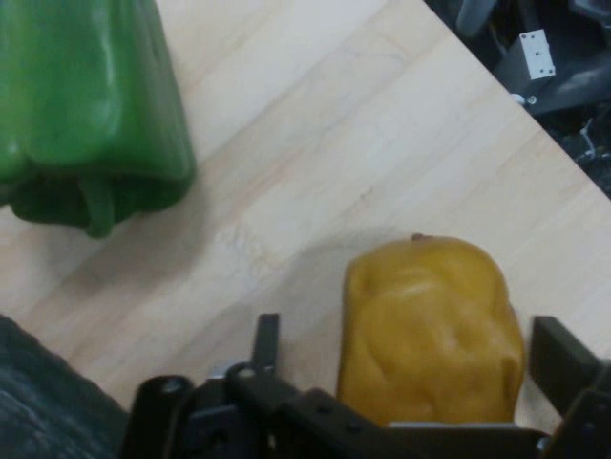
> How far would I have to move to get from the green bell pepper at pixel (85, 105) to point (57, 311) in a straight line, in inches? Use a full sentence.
The green bell pepper at pixel (85, 105) and point (57, 311) are 3.7 in apart.
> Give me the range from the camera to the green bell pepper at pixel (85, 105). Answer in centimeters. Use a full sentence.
Measured from the camera, the green bell pepper at pixel (85, 105) is 15.5 cm away.
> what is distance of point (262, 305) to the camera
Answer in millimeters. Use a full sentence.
The depth of point (262, 305) is 212 mm.
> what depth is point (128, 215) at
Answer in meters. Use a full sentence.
The distance between the lens and point (128, 215) is 0.200 m.
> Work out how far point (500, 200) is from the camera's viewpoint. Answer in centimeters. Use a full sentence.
Point (500, 200) is at a depth of 21.3 cm.
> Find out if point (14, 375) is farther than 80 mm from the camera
Yes
